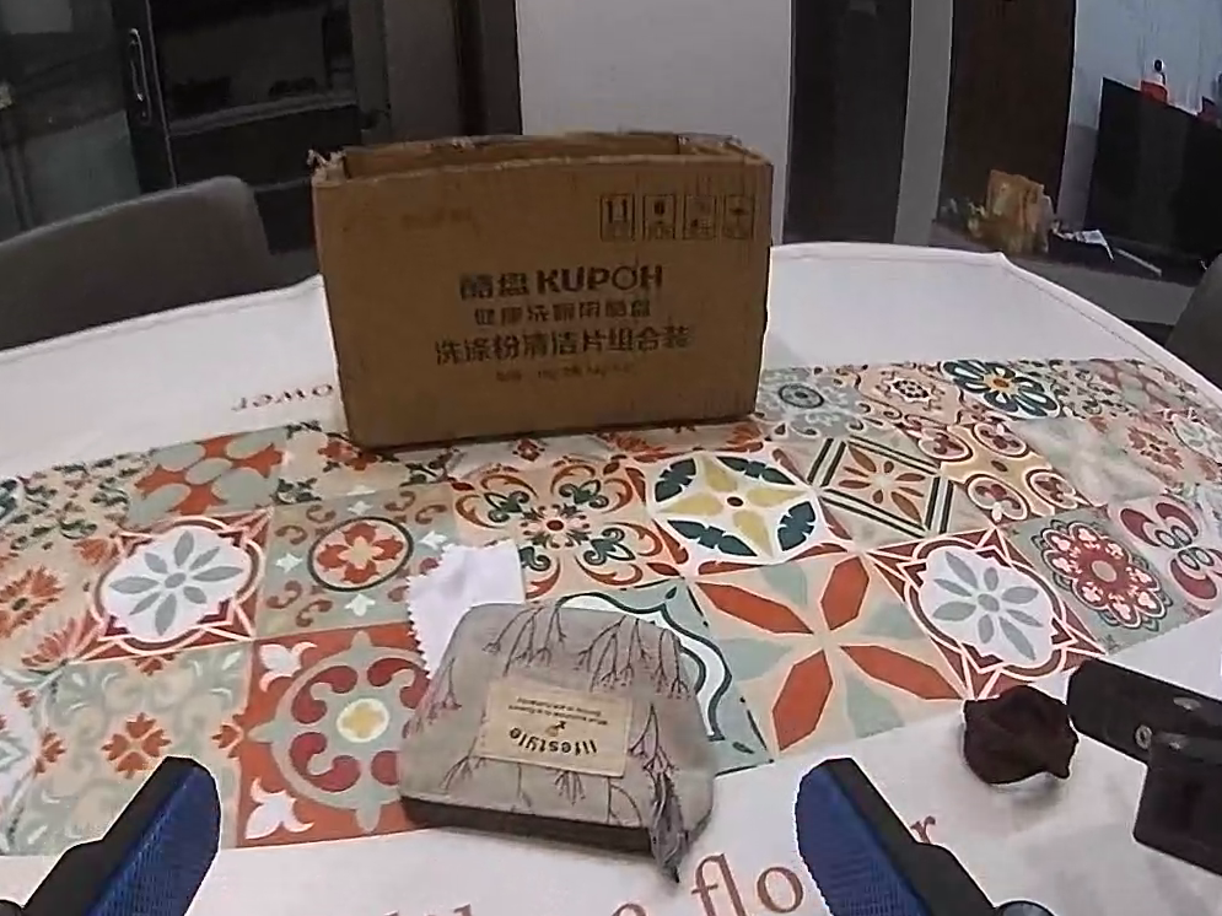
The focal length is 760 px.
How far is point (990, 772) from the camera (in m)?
0.219
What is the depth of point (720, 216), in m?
0.342
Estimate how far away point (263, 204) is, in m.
3.037
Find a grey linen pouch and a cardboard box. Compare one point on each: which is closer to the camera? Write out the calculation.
Grey linen pouch: pixel (560, 722), depth ≈ 24.3 cm
Cardboard box: pixel (580, 279), depth ≈ 35.8 cm
Depths: 24.3 < 35.8
Closer to the camera: grey linen pouch
